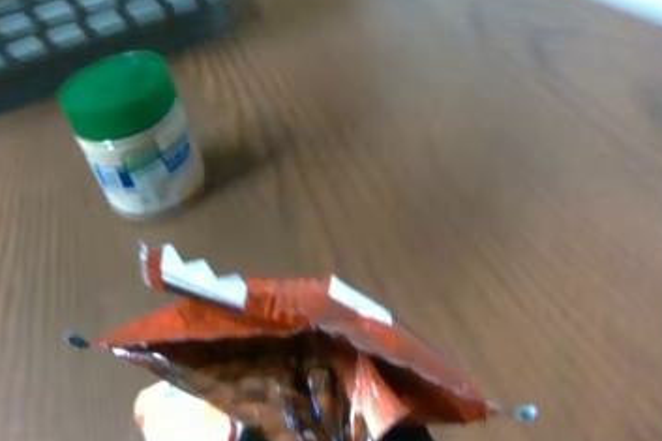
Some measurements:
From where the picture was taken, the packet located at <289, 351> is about 8.2 cm away.
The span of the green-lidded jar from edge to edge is 6.1 cm.
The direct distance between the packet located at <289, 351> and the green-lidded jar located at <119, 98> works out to 29.0 cm.
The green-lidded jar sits 34.0 cm from the camera.
